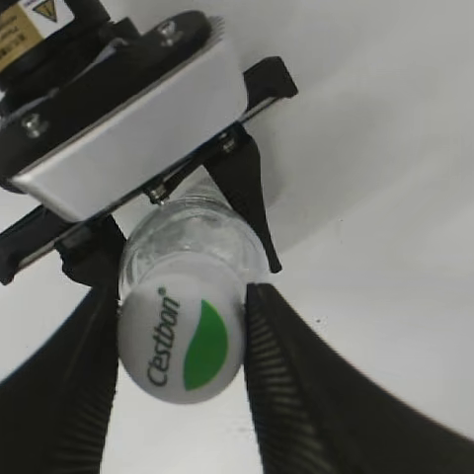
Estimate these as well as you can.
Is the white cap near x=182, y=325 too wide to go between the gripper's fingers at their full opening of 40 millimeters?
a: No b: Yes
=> a
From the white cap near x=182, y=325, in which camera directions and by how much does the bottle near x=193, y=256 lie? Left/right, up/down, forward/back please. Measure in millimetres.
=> right: 3 millimeters, up: 14 millimeters and forward: 13 millimeters
